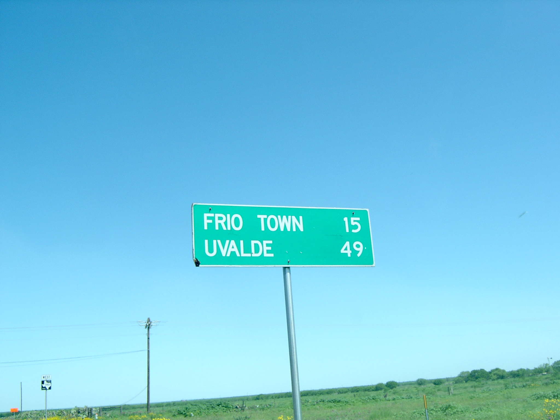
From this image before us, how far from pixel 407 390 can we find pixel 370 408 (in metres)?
39.2

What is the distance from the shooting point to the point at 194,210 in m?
4.41

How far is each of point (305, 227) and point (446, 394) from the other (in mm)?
57505

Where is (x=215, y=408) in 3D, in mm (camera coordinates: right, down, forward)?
(-7883, 24046, 55469)

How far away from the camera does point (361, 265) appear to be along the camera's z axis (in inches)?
189

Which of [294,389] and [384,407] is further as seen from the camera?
[384,407]

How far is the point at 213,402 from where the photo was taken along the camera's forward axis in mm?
69875

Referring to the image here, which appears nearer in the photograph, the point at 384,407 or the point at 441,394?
the point at 384,407

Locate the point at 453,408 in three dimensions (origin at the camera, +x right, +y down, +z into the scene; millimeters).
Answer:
(11194, 12779, 29438)

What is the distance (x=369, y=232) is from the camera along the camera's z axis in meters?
4.95

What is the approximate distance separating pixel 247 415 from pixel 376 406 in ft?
41.4

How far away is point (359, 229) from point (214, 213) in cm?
158

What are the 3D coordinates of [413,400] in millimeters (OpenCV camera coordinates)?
(14067, 20027, 48125)

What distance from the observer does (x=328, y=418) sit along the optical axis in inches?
1243

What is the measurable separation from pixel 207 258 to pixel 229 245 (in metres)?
0.25

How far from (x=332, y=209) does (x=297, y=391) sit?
1877mm

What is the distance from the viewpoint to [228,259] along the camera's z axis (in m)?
4.37

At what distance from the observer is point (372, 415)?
106 feet

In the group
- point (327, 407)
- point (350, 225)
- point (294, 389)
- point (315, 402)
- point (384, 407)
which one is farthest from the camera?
point (315, 402)

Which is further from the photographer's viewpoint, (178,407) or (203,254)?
(178,407)

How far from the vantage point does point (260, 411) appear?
49156 millimetres

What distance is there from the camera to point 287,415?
37.8 meters

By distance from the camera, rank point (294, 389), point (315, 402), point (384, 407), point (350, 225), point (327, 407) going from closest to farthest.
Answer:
point (294, 389) < point (350, 225) < point (384, 407) < point (327, 407) < point (315, 402)
